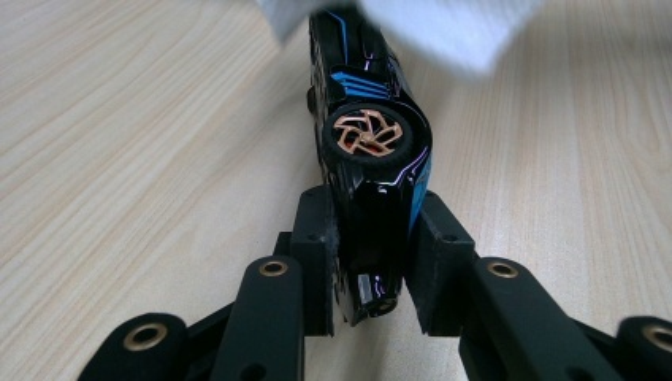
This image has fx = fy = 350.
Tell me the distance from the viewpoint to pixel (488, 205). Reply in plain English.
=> Its depth is about 5.9 inches.
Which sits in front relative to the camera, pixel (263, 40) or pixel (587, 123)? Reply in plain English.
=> Pixel (587, 123) sits closer.
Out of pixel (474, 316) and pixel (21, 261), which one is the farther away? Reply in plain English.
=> I'd go with pixel (21, 261).
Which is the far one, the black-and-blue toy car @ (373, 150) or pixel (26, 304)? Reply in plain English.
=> That's pixel (26, 304).
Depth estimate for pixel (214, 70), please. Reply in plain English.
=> The depth is 8.3 inches.
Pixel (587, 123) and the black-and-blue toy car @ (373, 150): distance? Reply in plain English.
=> approx 6.6 inches
